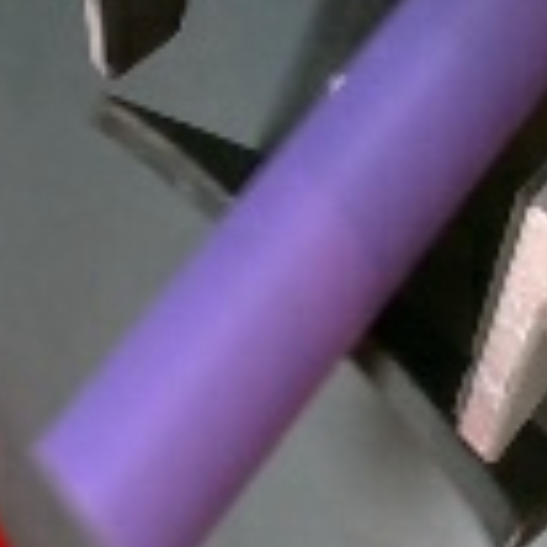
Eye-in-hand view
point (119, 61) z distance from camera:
0.166 meters
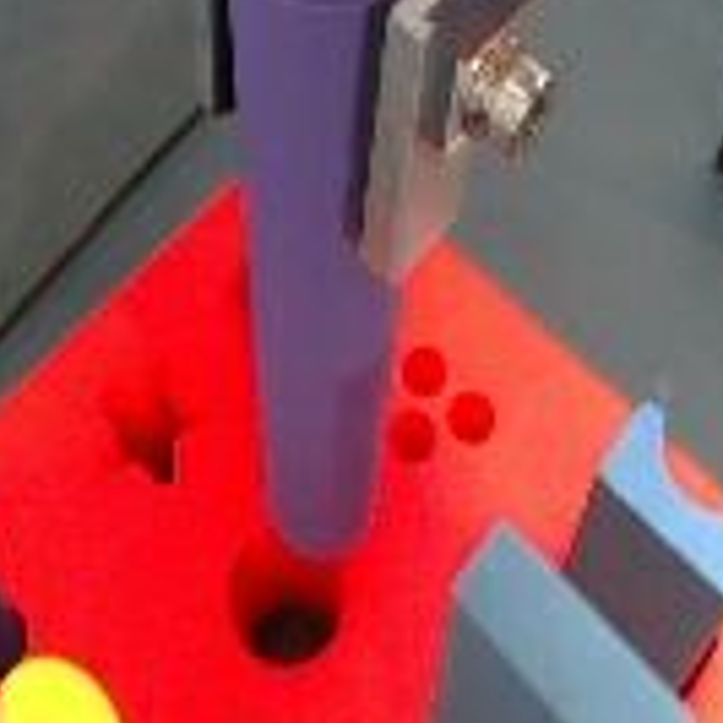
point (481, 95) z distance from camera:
0.115 meters
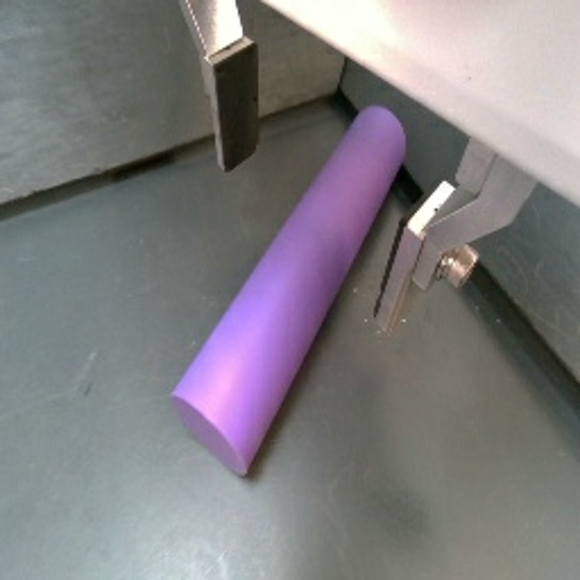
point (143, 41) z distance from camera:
0.202 meters
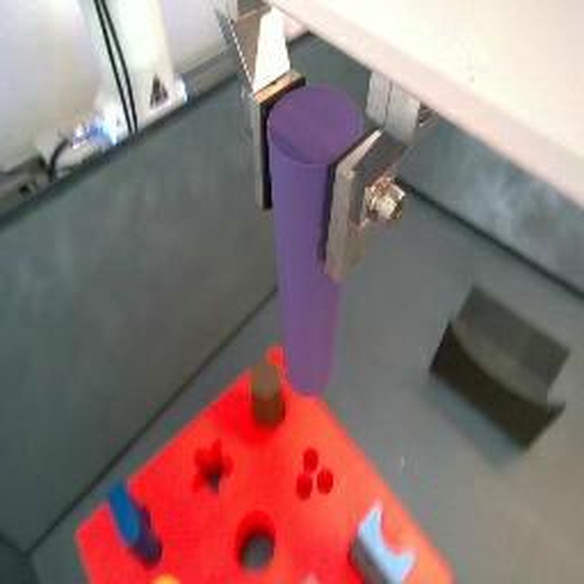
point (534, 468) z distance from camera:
0.385 meters
